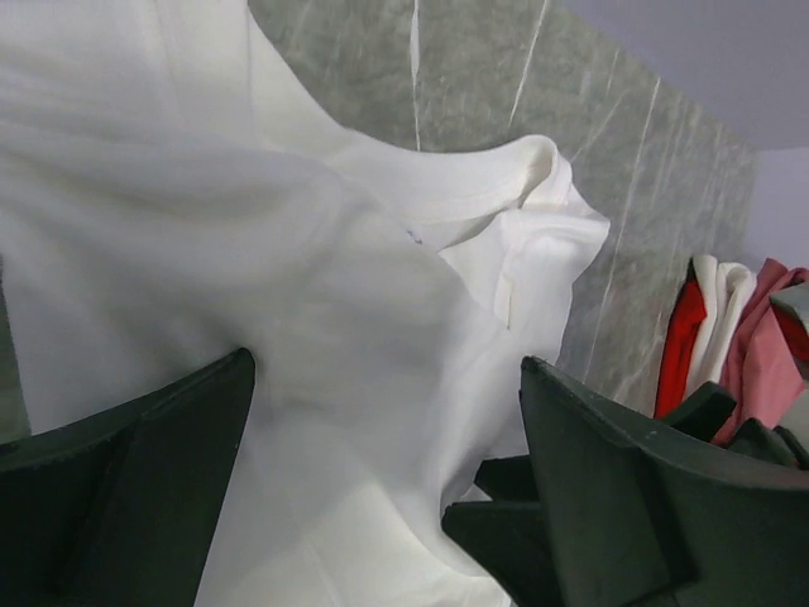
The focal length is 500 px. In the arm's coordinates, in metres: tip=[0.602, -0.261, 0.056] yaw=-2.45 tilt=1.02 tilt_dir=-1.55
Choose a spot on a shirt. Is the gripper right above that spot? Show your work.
Shirt: at (316, 278)
Going straight down, the gripper lands at: (329, 349)
Offset right in the image: about -0.007 m
Offset up in the image: about 0.025 m
Image right, in the arm's axes = (cos(yaw), sin(yaw)) = (cos(-2.45), sin(-2.45)) = (-0.770, -0.638)
Image up, in the arm's axes = (-sin(yaw), cos(yaw)) = (0.638, -0.770)
Move = offset right * image right + offset up * image up = -0.007 * (-0.770, -0.638) + 0.025 * (0.638, -0.770) = (0.021, -0.015) m
Target = tip + move = (0.602, -0.261) + (0.021, -0.015) = (0.623, -0.276) m
Distance to move = sqrt(0.021^2 + (-0.015)^2) = 0.026 m
Lined up (within 0.02 m)? 0.026 >= 0.02, so no
